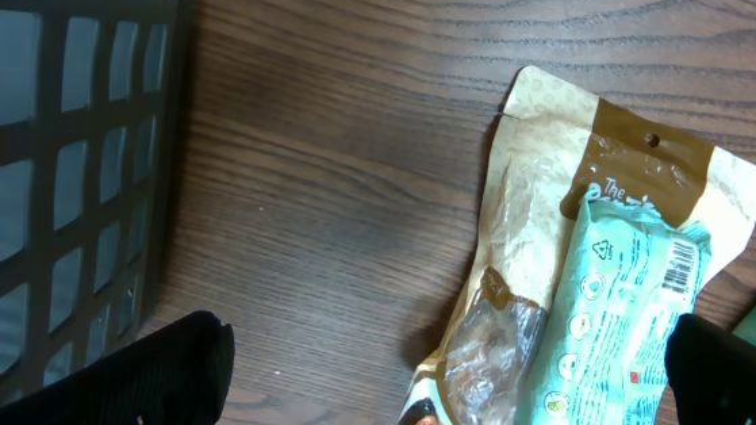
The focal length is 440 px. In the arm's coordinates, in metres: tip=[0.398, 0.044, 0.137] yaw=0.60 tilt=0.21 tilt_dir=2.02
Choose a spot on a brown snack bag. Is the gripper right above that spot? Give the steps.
Brown snack bag: at (578, 148)
Going straight down, the gripper lands at: (425, 178)
Offset right in the image: about 0.074 m
Offset up in the image: about 0.020 m
Image right, in the arm's axes = (cos(yaw), sin(yaw)) = (cos(0.60), sin(0.60)) = (0.825, 0.565)
Image up, in the arm's axes = (-sin(yaw), cos(yaw)) = (-0.565, 0.825)
Move = offset right * image right + offset up * image up = 0.074 * (0.825, 0.565) + 0.020 * (-0.565, 0.825) = (0.050, 0.058) m
Goal = tip + move = (0.398, 0.044) + (0.050, 0.058) = (0.448, 0.102) m
Length of the move = sqrt(0.050^2 + 0.058^2) = 0.077 m
Lined up (within 0.02 m)? 0.077 >= 0.02, so no
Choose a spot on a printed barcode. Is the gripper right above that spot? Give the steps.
Printed barcode: at (683, 255)
Going straight down, the gripper lands at: (425, 178)
Offset right in the image: about 0.127 m
Offset up in the image: about -0.030 m
Image right, in the arm's axes = (cos(yaw), sin(yaw)) = (cos(0.60), sin(0.60)) = (0.825, 0.565)
Image up, in the arm's axes = (-sin(yaw), cos(yaw)) = (-0.565, 0.825)
Move = offset right * image right + offset up * image up = 0.127 * (0.825, 0.565) + (-0.030) * (-0.565, 0.825) = (0.122, 0.047) m
Goal = tip + move = (0.398, 0.044) + (0.122, 0.047) = (0.520, 0.091) m
Length of the move = sqrt(0.122^2 + 0.047^2) = 0.131 m
Lined up (within 0.02 m)? 0.131 >= 0.02, so no
